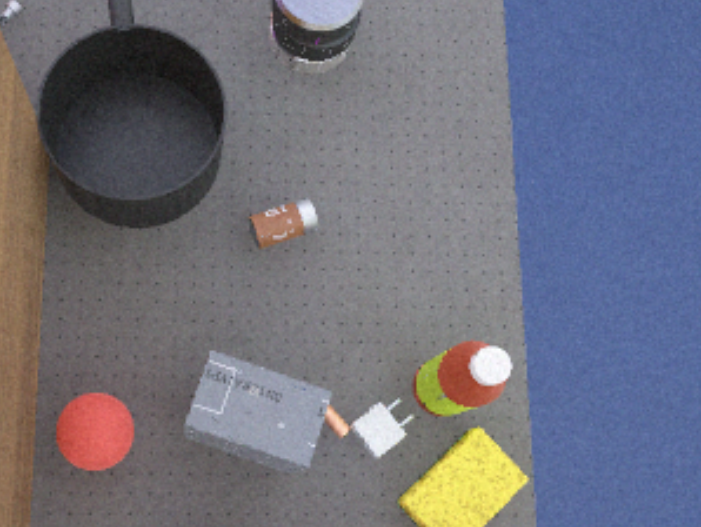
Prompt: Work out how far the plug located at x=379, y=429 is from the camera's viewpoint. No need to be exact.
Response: ~84 centimeters.

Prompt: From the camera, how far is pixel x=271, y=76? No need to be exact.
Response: ~93 centimeters.

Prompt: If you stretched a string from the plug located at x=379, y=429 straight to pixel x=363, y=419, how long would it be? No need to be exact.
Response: ~2 centimeters.

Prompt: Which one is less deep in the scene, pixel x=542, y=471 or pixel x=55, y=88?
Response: Pixel x=55, y=88.

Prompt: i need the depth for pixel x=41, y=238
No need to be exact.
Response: ~83 centimeters.

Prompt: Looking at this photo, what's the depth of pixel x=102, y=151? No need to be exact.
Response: ~88 centimeters.

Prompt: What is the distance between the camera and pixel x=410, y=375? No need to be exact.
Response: ~88 centimeters.

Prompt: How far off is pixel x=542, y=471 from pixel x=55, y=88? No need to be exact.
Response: ~122 centimeters.

